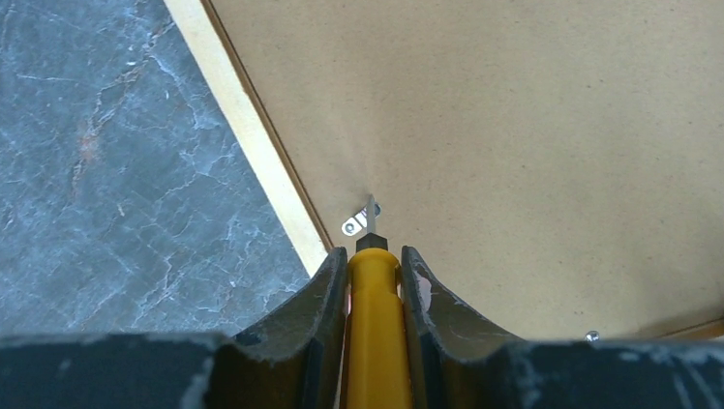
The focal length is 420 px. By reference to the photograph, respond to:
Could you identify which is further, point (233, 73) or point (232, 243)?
point (232, 243)

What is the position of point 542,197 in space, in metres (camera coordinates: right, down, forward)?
(0.086, -0.003, 0.195)

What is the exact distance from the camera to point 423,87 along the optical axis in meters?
0.186

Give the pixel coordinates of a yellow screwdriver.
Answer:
[377,349]

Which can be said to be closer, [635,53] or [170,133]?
[635,53]

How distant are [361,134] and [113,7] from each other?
13.1 cm

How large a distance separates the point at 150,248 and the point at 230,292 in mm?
51

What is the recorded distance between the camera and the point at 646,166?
185 mm

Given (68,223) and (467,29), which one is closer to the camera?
(467,29)

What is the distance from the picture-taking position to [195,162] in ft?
0.723

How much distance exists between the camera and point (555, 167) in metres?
0.190

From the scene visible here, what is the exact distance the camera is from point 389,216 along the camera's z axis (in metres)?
0.207

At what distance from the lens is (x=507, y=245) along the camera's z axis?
0.205 m

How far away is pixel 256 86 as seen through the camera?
0.636 feet

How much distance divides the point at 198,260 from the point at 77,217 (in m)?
0.071

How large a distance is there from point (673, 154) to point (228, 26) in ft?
0.680

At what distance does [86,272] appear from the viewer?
0.817 ft

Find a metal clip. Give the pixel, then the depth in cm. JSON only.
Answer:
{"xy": [358, 222], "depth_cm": 20.8}

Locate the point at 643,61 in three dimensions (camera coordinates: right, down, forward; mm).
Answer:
(120, -61, 172)
